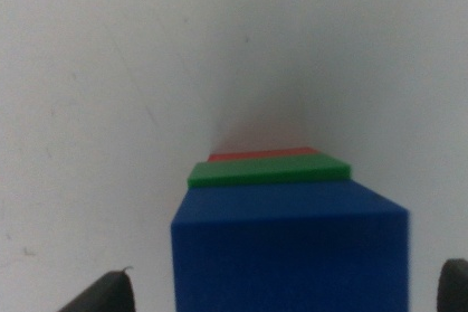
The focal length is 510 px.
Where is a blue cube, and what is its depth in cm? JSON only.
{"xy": [289, 249], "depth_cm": 13.9}
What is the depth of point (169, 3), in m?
0.231
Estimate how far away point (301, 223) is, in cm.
14.0
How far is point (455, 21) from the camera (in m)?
0.242
